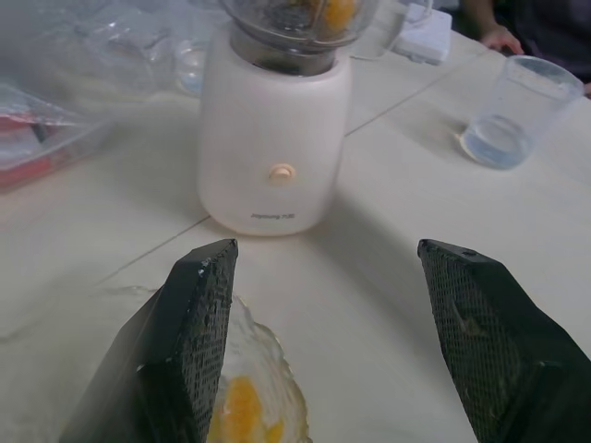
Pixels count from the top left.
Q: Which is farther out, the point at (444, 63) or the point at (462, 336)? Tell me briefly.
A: The farther one is the point at (444, 63).
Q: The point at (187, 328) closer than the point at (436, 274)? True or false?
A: True
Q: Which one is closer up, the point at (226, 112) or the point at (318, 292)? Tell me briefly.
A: It's the point at (226, 112).
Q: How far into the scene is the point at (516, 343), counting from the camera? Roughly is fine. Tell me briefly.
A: The point at (516, 343) sits about 6 cm away.
